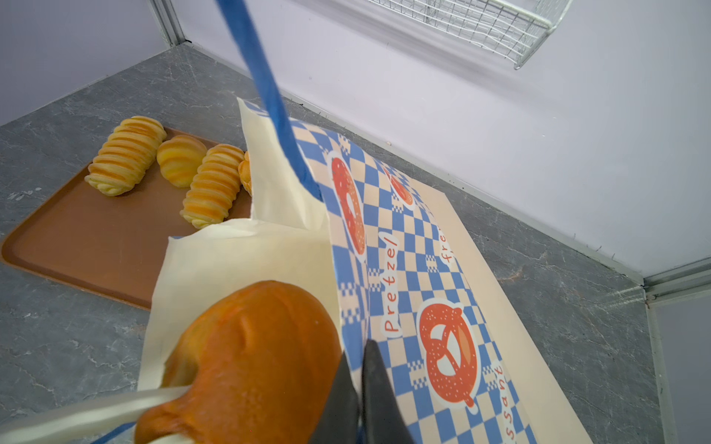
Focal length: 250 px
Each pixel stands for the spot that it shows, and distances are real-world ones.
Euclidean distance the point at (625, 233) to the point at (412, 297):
0.54 meters
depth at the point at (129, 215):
0.37 meters
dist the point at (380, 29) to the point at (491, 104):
0.22 meters
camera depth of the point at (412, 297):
0.15 meters
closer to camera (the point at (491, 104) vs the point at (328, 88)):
the point at (491, 104)
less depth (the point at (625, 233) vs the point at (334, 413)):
the point at (334, 413)
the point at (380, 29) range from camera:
0.42 meters
